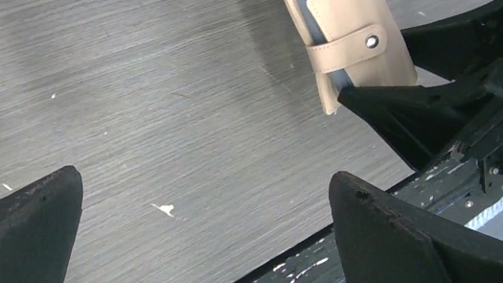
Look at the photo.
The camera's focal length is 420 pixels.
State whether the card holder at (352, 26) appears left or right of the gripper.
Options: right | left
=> right
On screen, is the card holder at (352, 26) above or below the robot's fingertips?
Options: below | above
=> above
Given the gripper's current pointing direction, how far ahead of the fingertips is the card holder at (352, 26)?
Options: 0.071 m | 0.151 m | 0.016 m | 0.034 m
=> 0.151 m
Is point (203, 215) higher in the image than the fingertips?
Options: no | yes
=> no
